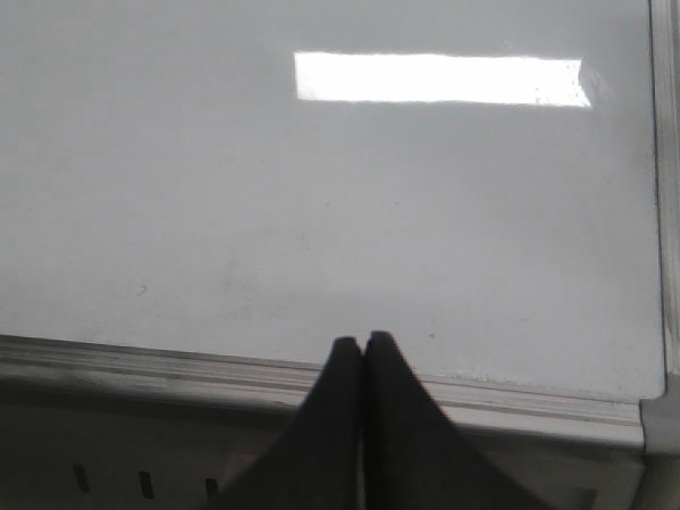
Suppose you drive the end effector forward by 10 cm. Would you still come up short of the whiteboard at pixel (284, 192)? Yes.
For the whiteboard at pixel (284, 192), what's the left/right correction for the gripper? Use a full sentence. The TCP must translate sideways to align with the whiteboard at pixel (284, 192), by 3.8 cm left.
